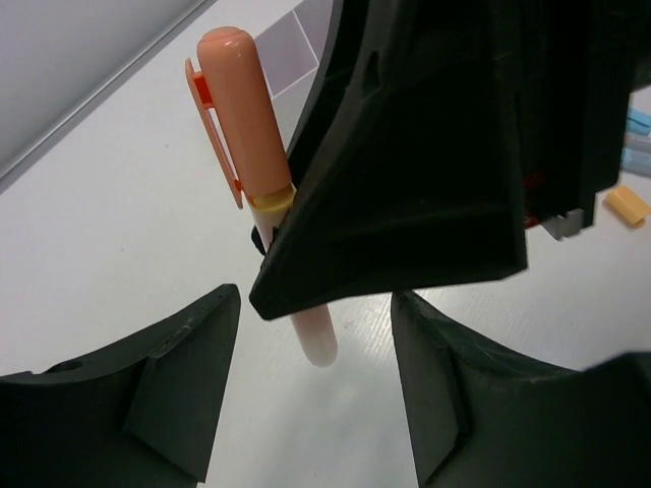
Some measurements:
Looking through the camera, pixel (x=353, y=95) is about 85 mm away.
Measured from the camera, pixel (x=597, y=439) is 40 mm away.
Pixel (x=300, y=421) and pixel (x=514, y=190) differ in depth, and the closer of them is pixel (x=514, y=190).
The depth of pixel (x=42, y=131) is 527 mm.
Pixel (x=196, y=467) lies at roughly 103 mm from the camera.
Measured in 3D, the distance from pixel (x=42, y=131) to pixel (x=353, y=95) is 602 mm.
Pixel (x=595, y=393) is at a depth of 40 mm.
